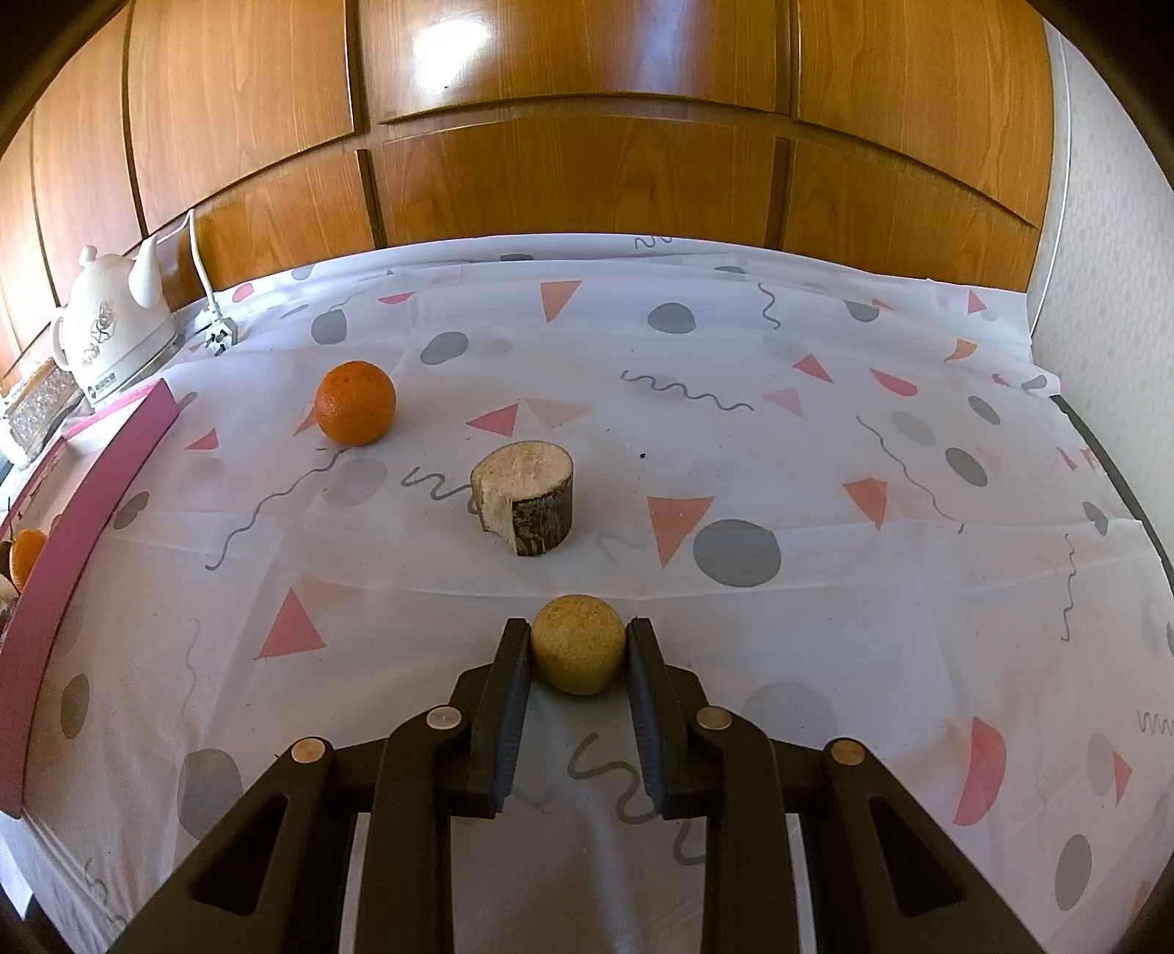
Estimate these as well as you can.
If this photo were flipped top-to-bottom, would the loose orange seen at 354,402 appear to the left or right of the small tan ball-like fruit seen at 578,644?
Answer:
Left
To tow the loose orange seen at 354,402 toward the nearer side edge of the picture, do you pull it right?
Answer:
No
Which of the loose orange seen at 354,402 or the small tan ball-like fruit seen at 578,644 would a ball rolled straight from the camera at constant speed take longer to hit, if aimed at each in turn?
Answer:
The loose orange
If a sensor reports each object's distance from the lens in meters, which reading would be lower, the small tan ball-like fruit seen at 578,644 or the loose orange seen at 354,402?
Answer:
The small tan ball-like fruit
